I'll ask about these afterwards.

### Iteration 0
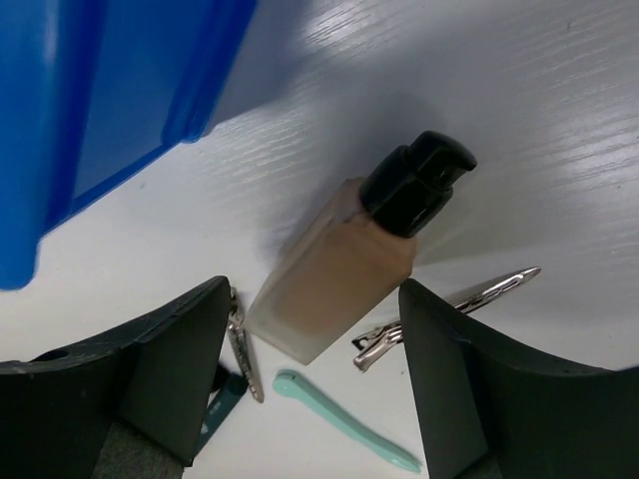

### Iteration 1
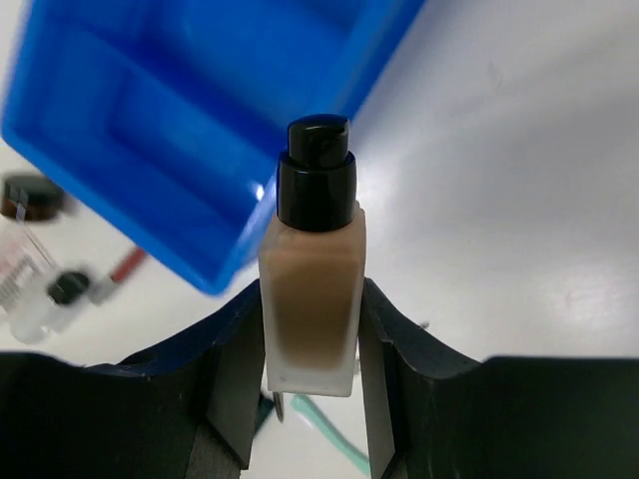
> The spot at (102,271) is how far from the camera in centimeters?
approx. 37.7 cm
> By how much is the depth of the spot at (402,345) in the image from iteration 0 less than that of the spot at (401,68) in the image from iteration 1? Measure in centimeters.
8.5 cm
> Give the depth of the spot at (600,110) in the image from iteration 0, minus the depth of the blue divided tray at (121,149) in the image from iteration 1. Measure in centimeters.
-20.7 cm
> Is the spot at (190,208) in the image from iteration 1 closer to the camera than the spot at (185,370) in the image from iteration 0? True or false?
false
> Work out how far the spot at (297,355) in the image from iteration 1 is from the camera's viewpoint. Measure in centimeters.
approx. 12.9 cm
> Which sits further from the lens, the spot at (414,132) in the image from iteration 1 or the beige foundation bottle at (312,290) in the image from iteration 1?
the spot at (414,132) in the image from iteration 1
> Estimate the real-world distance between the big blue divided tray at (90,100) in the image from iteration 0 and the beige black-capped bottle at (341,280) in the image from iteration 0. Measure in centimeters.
approx. 8.3 cm
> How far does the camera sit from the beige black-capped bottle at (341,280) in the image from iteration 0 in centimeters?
approx. 12.7 cm
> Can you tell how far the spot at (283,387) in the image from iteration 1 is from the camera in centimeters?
approx. 13.8 cm
